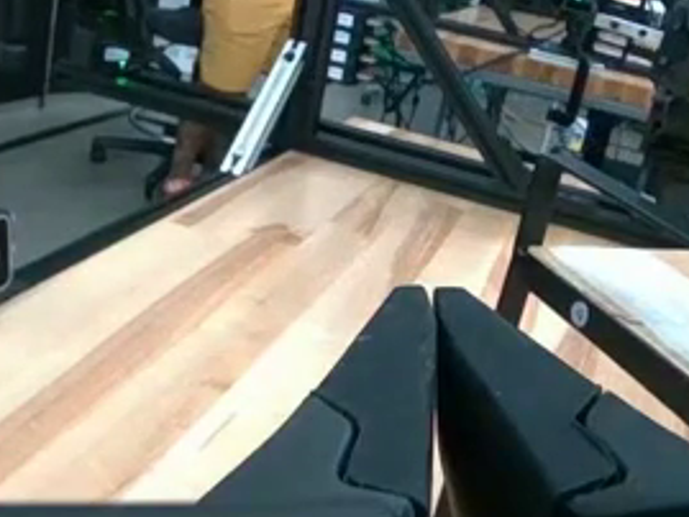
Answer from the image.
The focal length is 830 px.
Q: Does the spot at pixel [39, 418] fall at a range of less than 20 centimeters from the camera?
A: No.
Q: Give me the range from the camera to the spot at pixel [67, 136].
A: 337.5 centimeters.
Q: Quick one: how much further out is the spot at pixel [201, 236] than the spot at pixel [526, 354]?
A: 51.9 centimeters.
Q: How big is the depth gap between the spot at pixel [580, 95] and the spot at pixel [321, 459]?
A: 159.7 centimeters.
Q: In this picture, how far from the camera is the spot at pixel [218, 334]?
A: 48.5 centimeters.
